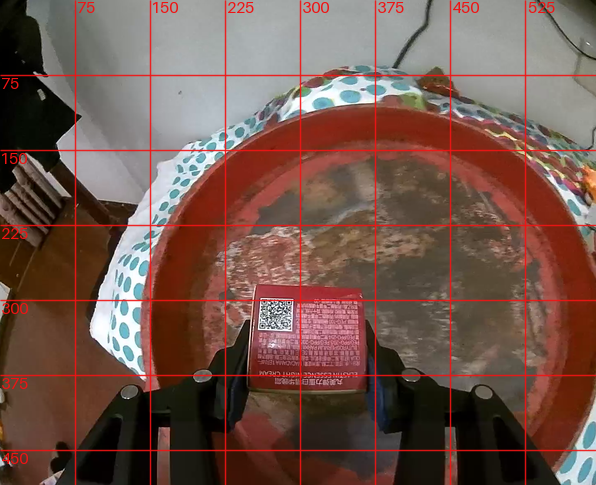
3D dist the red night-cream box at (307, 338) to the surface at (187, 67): 21.9 inches
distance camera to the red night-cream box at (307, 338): 3.5 inches
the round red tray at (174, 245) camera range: 6.3 inches
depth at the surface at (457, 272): 5.9 inches
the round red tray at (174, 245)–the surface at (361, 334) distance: 5.2 inches
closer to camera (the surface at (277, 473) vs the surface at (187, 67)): The surface at (277, 473)
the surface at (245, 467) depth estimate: 3.8 inches
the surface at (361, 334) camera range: 3.5 inches
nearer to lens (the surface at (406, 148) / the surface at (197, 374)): The surface at (197, 374)
